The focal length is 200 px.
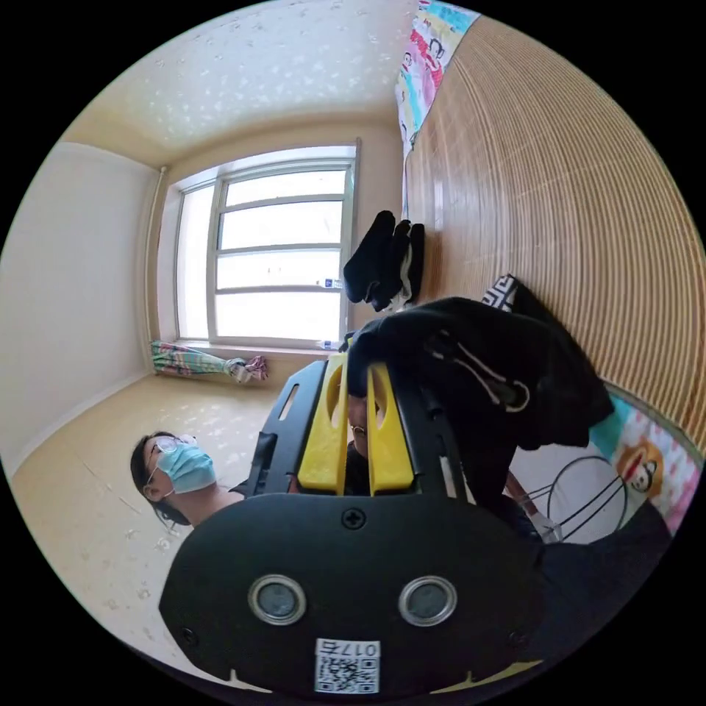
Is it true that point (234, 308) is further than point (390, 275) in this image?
Yes

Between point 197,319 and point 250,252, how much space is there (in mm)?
909

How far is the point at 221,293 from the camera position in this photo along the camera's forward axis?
161.7 centimetres

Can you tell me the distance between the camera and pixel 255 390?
5.107ft

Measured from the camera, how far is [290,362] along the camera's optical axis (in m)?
1.638

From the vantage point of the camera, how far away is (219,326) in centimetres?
172.5

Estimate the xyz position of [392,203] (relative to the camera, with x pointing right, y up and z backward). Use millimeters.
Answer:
(282, 1086, -1174)

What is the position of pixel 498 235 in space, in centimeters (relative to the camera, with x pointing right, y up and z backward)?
(26.7, 22.5, -27.6)

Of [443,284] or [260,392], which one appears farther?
[260,392]

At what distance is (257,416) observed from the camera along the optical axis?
1226 mm

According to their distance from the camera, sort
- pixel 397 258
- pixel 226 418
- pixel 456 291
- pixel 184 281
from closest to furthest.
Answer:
pixel 456 291 → pixel 397 258 → pixel 226 418 → pixel 184 281

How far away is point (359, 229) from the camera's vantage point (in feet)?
4.207

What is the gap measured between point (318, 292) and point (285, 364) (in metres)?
0.637

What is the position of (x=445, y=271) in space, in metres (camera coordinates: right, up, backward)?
(0.264, 0.249, -0.517)

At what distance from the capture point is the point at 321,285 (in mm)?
1520

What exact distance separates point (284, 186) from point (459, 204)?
5.556 feet

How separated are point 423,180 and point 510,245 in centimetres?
59.4

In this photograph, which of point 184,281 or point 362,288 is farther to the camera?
point 184,281

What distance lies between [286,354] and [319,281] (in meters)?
0.640

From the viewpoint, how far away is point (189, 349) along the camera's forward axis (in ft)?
5.009

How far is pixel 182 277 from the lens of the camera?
1.617 meters

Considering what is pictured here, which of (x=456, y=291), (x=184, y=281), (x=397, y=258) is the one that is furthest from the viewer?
(x=184, y=281)

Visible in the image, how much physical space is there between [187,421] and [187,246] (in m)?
1.726
